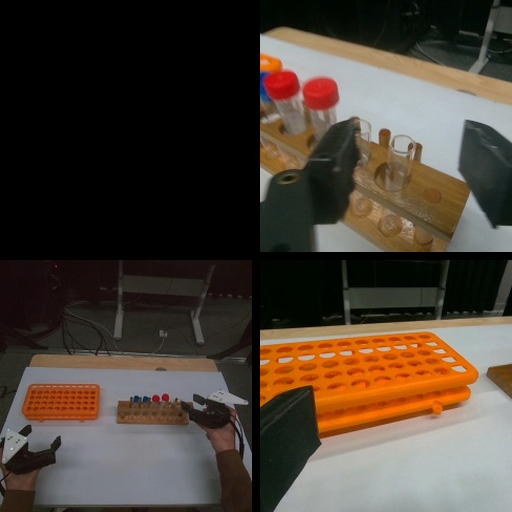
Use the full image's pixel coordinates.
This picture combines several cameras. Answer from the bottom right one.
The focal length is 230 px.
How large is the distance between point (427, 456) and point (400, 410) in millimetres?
54

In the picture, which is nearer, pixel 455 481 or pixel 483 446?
pixel 455 481

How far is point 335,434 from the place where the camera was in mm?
232

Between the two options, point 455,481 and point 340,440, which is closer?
point 455,481

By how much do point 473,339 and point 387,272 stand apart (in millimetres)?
1715

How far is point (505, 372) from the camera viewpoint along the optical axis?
0.311 meters

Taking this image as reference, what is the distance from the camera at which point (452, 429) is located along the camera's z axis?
0.241 metres

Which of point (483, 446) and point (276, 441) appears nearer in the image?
point (276, 441)

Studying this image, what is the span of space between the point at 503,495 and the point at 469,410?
0.349 feet

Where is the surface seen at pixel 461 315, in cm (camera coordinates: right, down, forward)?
(82.5, -77.6, 242.8)

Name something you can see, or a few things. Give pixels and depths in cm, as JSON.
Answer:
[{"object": "orange rack", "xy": [352, 372], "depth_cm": 24.6}]

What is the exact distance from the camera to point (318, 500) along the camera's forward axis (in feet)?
0.583

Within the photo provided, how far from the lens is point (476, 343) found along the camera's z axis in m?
0.424

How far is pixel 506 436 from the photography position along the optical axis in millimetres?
234

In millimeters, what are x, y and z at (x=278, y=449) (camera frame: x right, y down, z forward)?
(-30, 18, 67)

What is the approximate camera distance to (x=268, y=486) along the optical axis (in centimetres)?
6.4

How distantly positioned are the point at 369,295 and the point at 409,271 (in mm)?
535

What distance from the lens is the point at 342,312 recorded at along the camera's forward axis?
7.223ft
